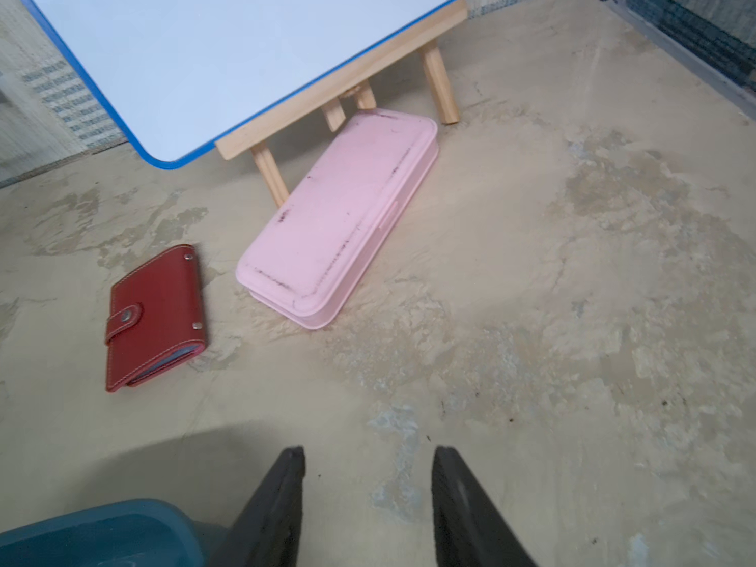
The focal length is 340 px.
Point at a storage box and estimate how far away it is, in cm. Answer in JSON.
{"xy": [303, 265], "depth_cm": 25.5}
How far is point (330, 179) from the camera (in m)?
0.295
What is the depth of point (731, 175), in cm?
24.2
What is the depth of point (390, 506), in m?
0.192
